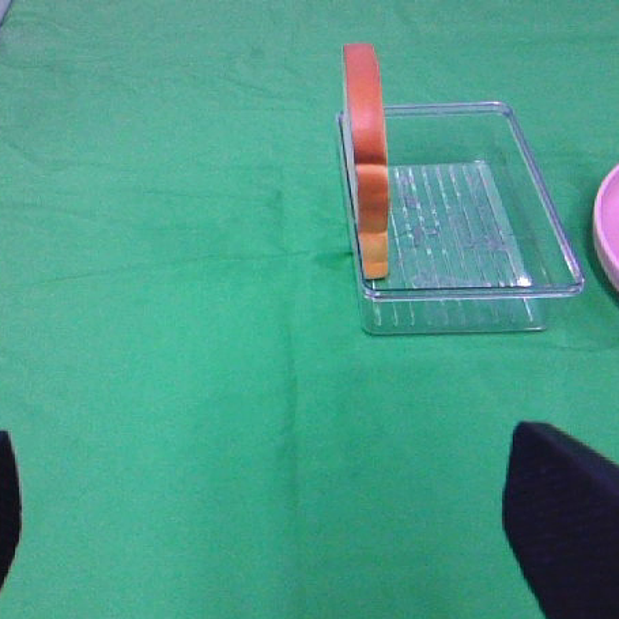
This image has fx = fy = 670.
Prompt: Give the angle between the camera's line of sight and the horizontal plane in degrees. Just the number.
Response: 51

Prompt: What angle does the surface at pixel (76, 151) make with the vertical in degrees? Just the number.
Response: 90

